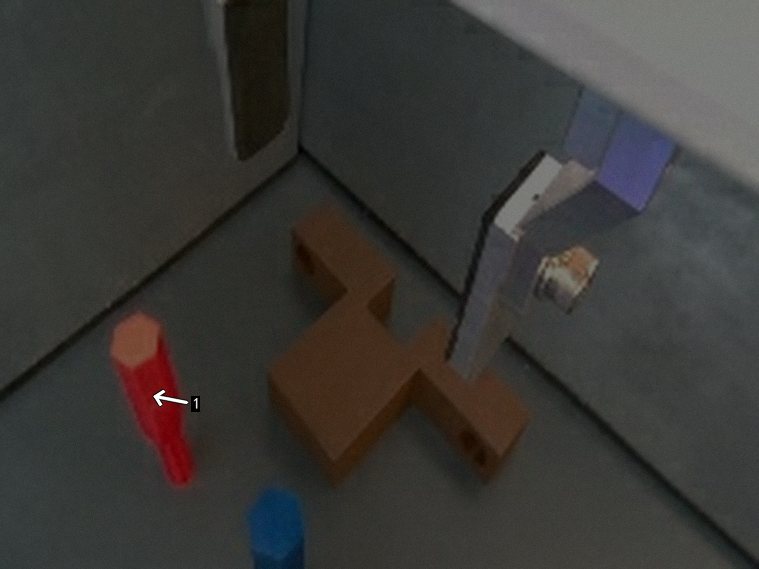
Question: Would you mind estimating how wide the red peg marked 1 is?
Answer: approximately 2.3 cm

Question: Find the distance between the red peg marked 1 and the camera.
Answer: approximately 24.6 cm

